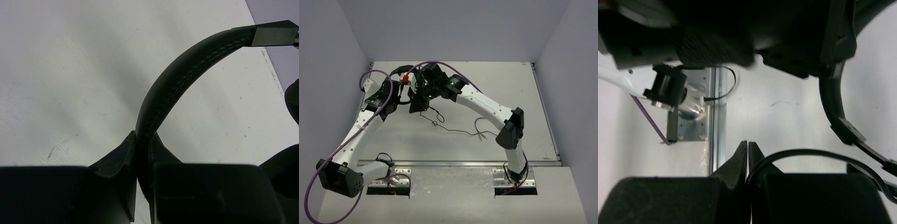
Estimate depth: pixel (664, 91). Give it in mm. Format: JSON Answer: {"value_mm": 330}
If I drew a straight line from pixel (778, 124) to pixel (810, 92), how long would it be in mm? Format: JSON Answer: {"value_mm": 99}
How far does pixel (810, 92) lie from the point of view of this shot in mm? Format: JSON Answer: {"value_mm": 408}
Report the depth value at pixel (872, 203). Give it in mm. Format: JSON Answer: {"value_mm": 31}
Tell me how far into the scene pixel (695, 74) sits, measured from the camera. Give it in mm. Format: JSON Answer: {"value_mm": 481}
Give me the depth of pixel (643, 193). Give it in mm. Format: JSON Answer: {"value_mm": 32}
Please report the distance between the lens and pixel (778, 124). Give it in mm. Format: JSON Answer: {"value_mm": 413}
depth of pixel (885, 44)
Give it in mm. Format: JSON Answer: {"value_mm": 385}
